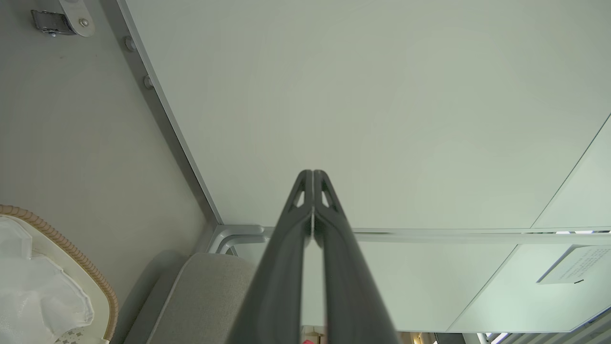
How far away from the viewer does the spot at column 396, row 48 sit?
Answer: ~466 mm
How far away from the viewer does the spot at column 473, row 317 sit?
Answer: ~1097 mm
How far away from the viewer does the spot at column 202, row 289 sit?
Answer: ~572 mm
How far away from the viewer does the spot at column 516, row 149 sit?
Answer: ~562 mm
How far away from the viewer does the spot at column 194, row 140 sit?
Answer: ~658 mm
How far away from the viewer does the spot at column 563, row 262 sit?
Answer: ~782 mm
